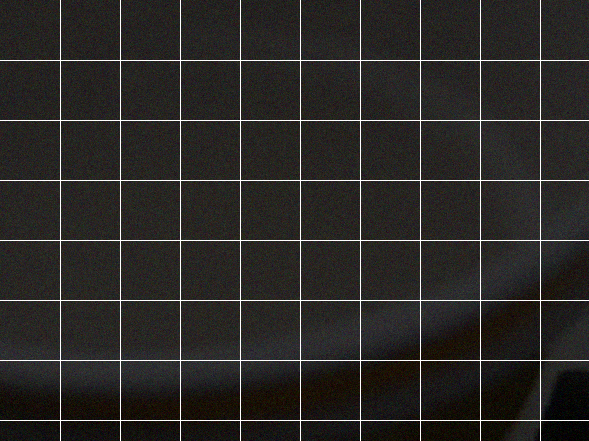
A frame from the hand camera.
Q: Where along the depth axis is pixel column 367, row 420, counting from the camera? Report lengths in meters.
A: 0.063 m
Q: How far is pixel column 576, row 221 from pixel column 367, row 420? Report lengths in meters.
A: 0.017 m
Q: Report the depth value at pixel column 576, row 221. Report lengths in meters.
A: 0.066 m
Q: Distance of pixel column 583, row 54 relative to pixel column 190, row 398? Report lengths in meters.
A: 0.049 m
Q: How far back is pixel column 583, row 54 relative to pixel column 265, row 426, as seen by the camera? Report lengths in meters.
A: 0.029 m
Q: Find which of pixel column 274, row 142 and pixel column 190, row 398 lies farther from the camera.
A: pixel column 274, row 142
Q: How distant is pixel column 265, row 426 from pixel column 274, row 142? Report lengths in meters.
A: 0.064 m
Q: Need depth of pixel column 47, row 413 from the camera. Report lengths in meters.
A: 0.059 m
